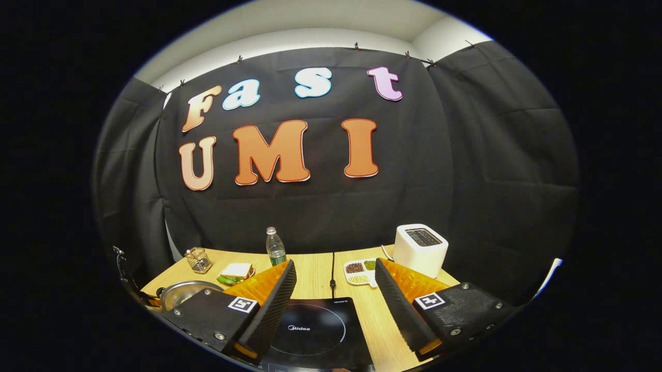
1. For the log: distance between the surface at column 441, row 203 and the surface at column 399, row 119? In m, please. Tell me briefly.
Just about 0.566 metres.
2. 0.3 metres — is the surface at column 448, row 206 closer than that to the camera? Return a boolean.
false
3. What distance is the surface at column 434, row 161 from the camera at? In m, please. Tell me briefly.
0.755 metres.
